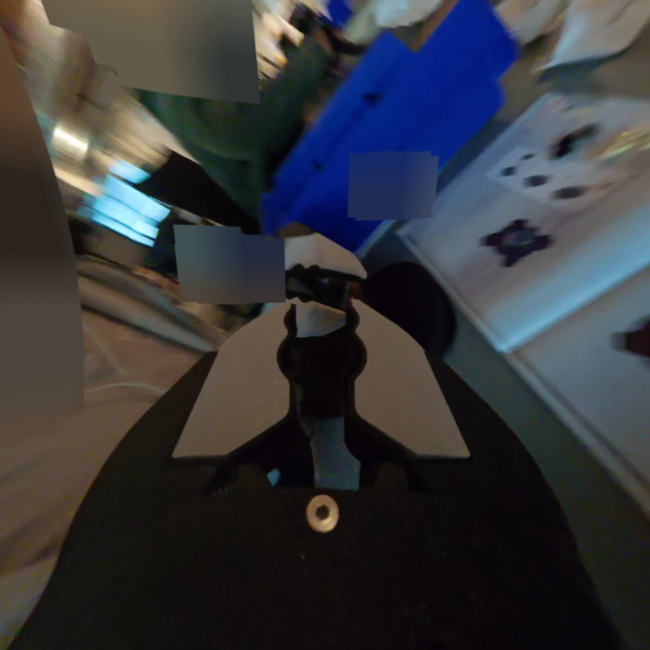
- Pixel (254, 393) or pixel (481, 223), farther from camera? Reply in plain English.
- pixel (481, 223)
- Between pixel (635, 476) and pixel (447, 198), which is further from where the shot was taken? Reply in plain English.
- The more distant is pixel (447, 198).
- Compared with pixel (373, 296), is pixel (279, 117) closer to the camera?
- no
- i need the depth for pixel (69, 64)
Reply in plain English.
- Close to 3.232 metres.
